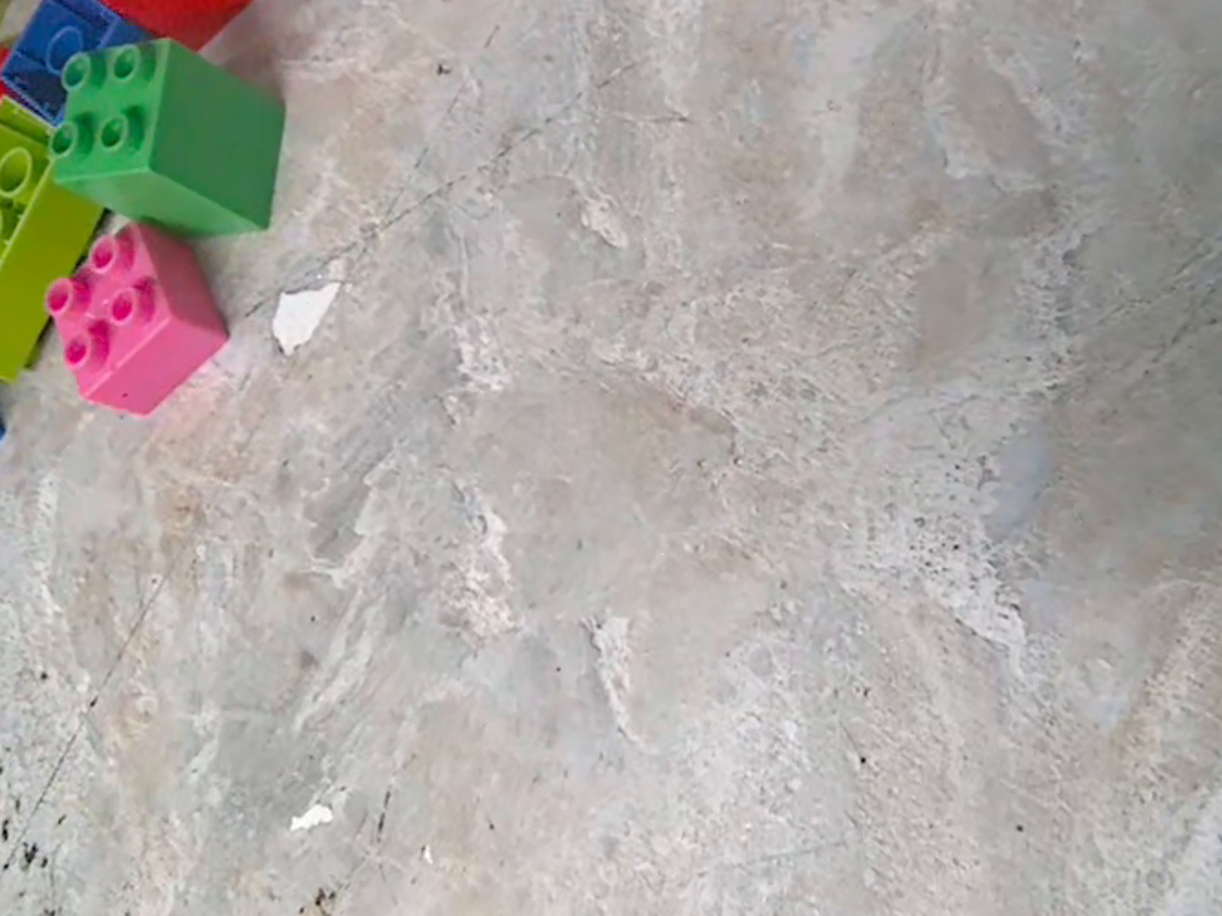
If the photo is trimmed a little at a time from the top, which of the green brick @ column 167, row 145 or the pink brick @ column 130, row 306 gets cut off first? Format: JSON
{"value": "the green brick"}
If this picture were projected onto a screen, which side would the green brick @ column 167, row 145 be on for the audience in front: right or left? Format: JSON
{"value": "left"}
